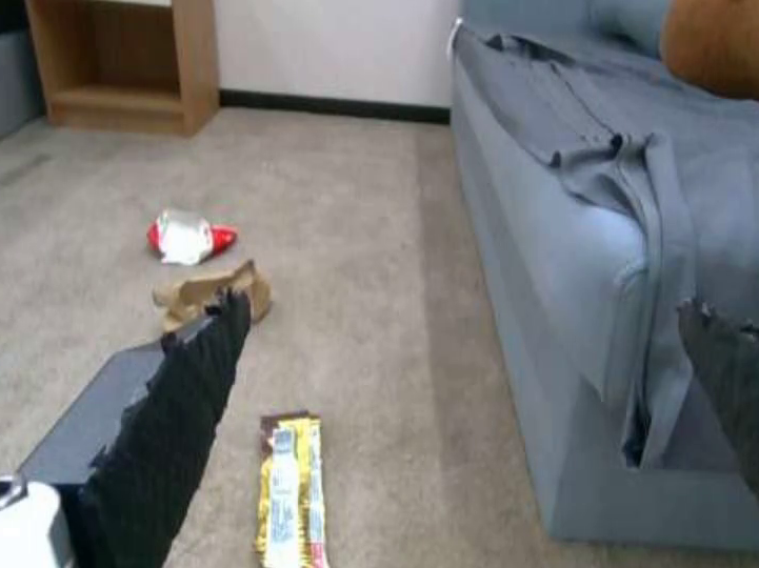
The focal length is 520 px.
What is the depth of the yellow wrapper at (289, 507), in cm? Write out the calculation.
True size ≈ 7.2 cm
Opposite edges: (258, 510), (323, 505)
Size in the image = sqrt((323 - 258)^2 + (510 - 505)^2) = 65 px
Depth = focal length * true size / size in the image = 520 * 7.2 / 65 = 57.6 cm
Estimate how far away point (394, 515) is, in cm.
59.6
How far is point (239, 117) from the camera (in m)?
1.756
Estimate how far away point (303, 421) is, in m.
0.673
